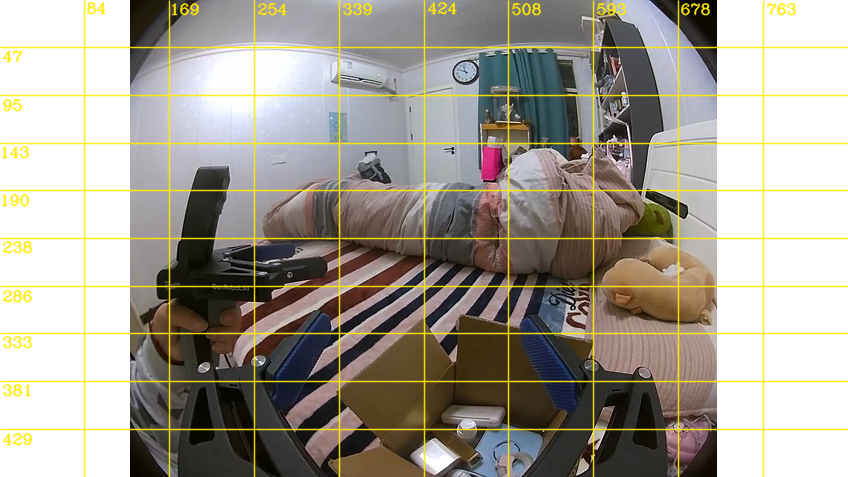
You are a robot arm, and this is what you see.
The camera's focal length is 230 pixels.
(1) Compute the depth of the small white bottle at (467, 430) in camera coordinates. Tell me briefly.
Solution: Its depth is about 0.20 m.
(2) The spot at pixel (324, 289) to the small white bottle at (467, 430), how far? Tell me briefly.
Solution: approx 0.55 m
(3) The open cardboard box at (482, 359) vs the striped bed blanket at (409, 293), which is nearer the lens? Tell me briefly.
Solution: The open cardboard box.
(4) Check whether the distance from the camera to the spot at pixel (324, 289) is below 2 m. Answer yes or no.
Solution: yes
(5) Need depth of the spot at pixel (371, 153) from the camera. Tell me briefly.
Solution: The depth is 2.63 m.
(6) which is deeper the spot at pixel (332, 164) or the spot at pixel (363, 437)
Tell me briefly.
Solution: Looks like the spot at pixel (332, 164).
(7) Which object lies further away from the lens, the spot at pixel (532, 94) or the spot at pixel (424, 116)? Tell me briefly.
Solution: The spot at pixel (424, 116).
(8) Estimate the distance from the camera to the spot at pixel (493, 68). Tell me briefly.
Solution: 2.19 m.
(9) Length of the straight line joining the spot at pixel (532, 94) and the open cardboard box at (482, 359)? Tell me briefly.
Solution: My estimate is 3.04 m.
